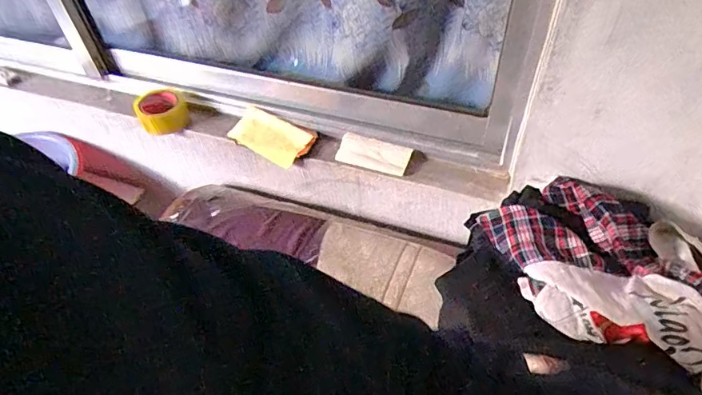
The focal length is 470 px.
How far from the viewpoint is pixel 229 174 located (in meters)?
1.050

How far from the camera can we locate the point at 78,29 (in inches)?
40.20

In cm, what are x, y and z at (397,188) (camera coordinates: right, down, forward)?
(9.1, -1.8, 92.4)

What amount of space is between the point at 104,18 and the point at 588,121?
1.080 meters

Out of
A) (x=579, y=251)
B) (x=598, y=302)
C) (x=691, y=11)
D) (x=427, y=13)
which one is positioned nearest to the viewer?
(x=691, y=11)

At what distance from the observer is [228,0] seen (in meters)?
0.911

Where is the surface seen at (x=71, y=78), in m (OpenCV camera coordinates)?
(-0.648, -0.275, 1.099)

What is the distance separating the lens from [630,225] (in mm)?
679

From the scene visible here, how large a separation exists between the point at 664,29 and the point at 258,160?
2.373ft

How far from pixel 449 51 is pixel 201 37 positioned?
1.817 feet

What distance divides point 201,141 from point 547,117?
0.685 meters

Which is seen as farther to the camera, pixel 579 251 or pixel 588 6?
pixel 579 251

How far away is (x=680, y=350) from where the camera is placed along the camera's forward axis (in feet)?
1.804

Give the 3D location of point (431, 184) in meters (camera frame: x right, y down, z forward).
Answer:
(0.152, -0.025, 0.899)

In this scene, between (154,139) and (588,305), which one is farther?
(154,139)

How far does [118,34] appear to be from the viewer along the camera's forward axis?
1194 mm

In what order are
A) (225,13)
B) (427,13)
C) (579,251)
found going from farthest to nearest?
(225,13) → (427,13) → (579,251)

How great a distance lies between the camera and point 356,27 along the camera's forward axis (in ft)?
2.880

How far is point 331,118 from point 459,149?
10.45 inches

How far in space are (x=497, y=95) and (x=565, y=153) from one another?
0.162 meters

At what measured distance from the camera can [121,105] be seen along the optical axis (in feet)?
3.650

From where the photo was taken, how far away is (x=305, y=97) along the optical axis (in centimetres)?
98.6
